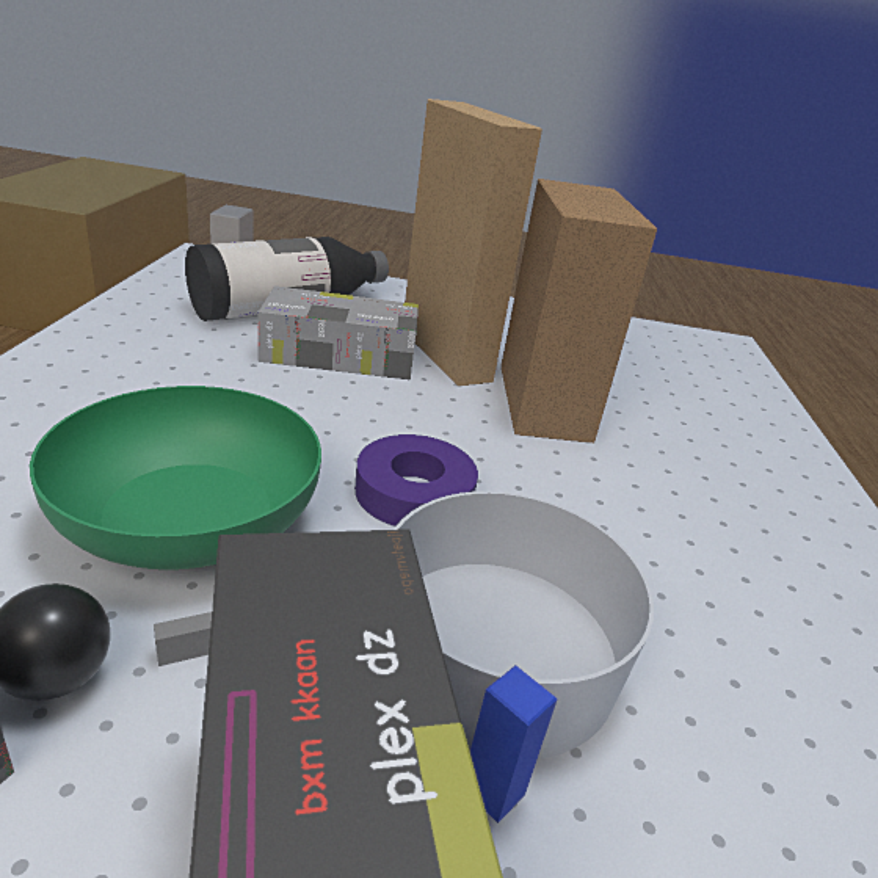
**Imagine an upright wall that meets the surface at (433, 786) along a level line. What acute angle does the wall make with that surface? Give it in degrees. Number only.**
90

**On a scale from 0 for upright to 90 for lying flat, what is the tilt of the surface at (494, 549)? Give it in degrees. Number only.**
3

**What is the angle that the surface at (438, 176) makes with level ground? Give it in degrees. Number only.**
90

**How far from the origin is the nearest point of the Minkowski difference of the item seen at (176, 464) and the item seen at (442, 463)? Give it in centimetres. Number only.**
3

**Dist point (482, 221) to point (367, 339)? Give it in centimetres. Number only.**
12

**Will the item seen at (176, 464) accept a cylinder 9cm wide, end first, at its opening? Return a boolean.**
true

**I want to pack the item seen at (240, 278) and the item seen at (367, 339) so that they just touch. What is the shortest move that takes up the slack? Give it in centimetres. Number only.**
2

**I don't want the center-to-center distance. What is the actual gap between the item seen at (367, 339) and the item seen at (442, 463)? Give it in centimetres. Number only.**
11

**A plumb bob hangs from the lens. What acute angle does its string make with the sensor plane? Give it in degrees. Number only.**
31

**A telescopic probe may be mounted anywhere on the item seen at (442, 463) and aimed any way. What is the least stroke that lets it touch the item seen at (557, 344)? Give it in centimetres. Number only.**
7

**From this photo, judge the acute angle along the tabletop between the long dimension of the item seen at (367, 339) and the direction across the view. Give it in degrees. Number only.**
0

